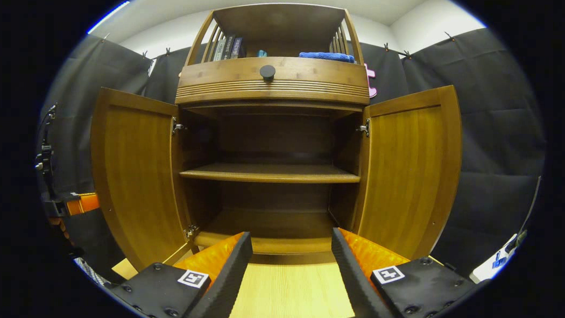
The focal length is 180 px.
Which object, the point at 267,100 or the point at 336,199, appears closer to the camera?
the point at 267,100

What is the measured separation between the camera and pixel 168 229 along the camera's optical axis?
0.39 m

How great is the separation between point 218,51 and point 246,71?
0.38m

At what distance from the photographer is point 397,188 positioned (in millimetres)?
312

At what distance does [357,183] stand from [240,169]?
15.53 inches

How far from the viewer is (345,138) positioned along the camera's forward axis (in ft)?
2.04

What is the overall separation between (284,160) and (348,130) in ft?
1.22

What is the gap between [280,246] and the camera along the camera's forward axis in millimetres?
542

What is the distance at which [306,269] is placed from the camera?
496mm

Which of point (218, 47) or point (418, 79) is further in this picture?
point (418, 79)

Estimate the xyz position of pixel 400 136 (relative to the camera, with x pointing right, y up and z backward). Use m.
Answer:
(0.257, 0.056, -0.304)

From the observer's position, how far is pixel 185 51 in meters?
0.95

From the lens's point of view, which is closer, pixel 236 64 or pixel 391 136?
pixel 391 136

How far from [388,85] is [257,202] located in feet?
4.09

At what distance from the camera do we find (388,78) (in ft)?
3.09

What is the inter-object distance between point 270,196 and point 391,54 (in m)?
1.52

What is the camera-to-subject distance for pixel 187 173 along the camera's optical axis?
47.1 centimetres

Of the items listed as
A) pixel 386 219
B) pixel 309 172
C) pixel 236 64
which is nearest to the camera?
pixel 386 219

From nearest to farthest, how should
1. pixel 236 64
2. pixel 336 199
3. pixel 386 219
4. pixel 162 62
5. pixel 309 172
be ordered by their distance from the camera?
pixel 386 219 < pixel 236 64 < pixel 309 172 < pixel 336 199 < pixel 162 62

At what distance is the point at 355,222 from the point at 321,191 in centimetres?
37.8

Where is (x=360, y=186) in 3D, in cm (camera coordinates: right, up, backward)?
(23.6, -9.5, -47.2)

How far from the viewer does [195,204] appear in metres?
0.57

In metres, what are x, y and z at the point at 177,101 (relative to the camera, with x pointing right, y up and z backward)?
(-0.317, 0.194, -0.414)
